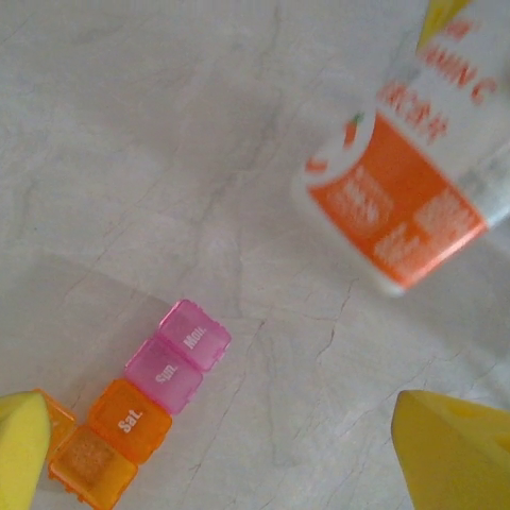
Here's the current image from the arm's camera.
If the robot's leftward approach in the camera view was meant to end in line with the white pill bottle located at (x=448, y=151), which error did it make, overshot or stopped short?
overshot
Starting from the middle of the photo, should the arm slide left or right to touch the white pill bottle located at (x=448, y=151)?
right
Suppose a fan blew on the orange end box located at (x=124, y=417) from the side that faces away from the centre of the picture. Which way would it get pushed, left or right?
right
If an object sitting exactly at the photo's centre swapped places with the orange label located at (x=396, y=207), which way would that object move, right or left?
right
